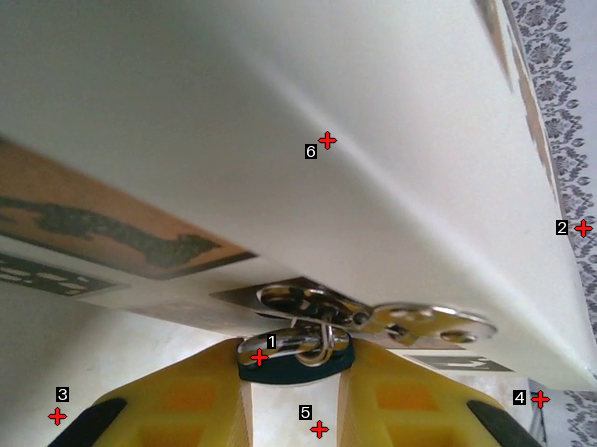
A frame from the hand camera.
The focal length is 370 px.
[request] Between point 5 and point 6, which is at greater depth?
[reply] Point 5.
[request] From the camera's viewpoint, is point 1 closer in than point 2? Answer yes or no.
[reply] Yes.
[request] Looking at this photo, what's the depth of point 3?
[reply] 9.3 cm.
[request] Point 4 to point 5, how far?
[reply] 62.3 cm.
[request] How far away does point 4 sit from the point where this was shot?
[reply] 60.6 cm.
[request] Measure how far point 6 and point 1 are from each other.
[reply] 5.3 cm.
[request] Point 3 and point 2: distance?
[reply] 68.5 cm.
